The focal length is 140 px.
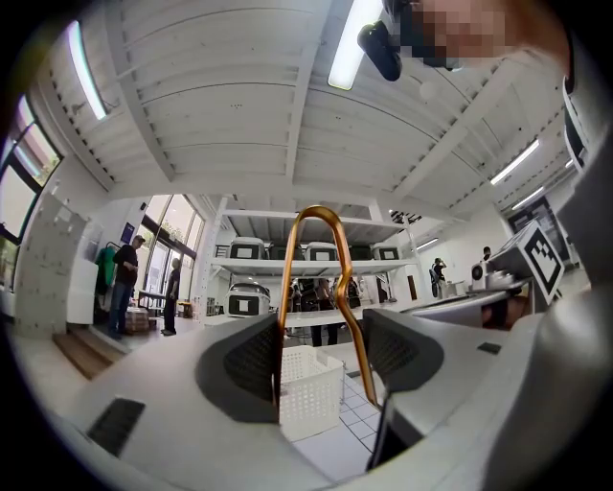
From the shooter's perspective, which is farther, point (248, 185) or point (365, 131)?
point (248, 185)

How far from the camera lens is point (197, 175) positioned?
1640 millimetres

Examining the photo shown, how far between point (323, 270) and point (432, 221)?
3.991 metres

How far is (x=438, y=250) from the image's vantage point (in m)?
3.886

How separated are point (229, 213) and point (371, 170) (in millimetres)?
1935

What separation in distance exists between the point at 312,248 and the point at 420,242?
4.724 m

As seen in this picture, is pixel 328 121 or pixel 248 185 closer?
pixel 328 121

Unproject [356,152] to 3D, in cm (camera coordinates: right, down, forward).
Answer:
(55.1, -116.9, 165.1)

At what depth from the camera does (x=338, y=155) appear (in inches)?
66.75

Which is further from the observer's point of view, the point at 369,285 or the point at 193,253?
the point at 193,253

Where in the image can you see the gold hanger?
[306, 213]

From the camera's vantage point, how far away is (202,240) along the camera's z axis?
14.490ft

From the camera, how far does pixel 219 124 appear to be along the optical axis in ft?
3.657

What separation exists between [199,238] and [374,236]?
18.147 ft

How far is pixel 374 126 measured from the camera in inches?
50.81

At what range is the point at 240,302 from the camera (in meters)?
0.907

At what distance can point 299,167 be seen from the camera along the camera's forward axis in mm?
1836

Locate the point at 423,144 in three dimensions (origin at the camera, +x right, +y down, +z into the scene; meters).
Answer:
(1.458, -1.318, 1.415)
